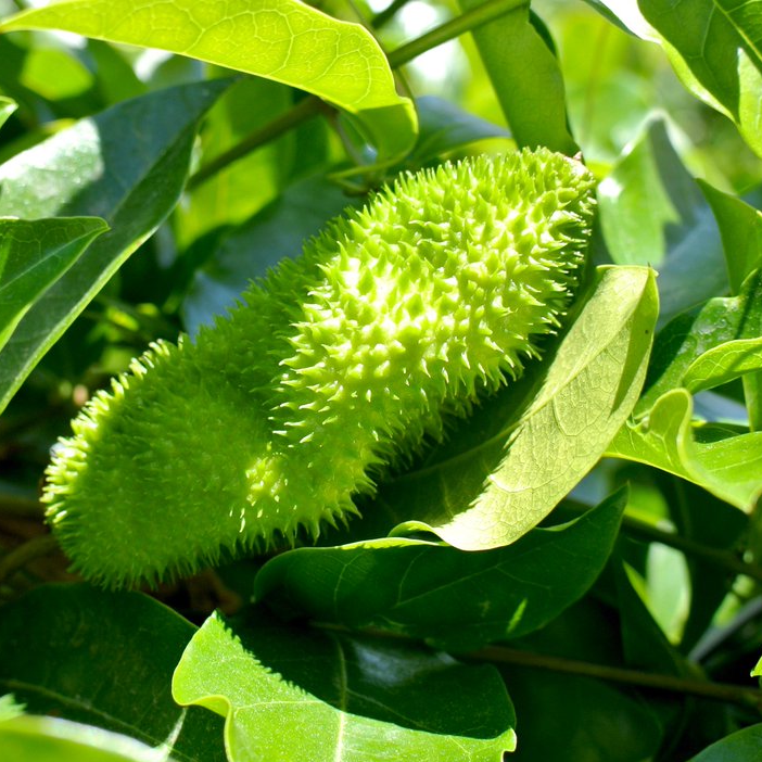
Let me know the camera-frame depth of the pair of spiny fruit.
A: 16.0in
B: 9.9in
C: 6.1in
B
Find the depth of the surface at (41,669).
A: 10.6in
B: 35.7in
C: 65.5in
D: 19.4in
A
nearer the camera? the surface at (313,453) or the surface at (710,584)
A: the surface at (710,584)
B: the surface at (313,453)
B
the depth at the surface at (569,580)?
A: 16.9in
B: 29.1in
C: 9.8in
C
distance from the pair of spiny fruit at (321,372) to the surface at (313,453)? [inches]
0.5in
